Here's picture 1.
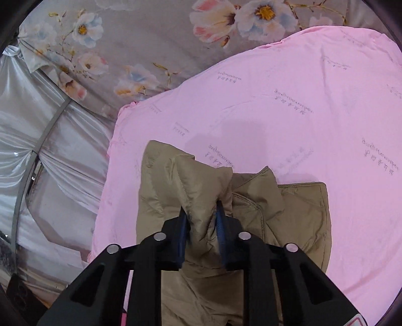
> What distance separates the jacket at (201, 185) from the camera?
4.3 inches.
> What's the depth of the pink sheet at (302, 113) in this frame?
10.4 inches.
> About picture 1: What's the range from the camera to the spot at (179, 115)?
21.2 inches.
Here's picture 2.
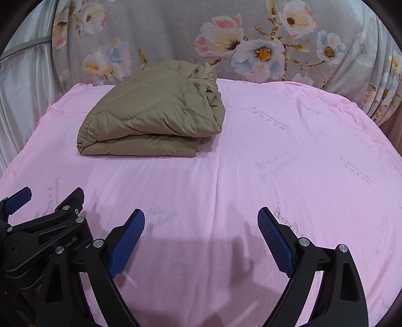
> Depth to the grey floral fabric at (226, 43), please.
16.7 inches.
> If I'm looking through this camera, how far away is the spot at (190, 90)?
9.2 inches.
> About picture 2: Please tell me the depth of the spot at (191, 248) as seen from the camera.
5.1 inches.
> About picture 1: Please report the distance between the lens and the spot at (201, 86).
20.2 inches.
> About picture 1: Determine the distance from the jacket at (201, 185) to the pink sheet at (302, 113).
11.4 inches.
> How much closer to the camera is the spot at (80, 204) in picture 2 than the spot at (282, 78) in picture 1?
8.1 inches.
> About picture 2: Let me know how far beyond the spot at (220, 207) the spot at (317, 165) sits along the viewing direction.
1.8 inches.
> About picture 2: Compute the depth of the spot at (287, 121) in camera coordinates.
12.5 inches.
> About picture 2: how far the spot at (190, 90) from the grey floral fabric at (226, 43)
15.6 inches.
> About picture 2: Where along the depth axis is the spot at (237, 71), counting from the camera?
20.6 inches.
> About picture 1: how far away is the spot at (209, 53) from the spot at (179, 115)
11.0 inches.
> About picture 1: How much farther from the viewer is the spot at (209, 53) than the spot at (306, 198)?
11.5 inches.
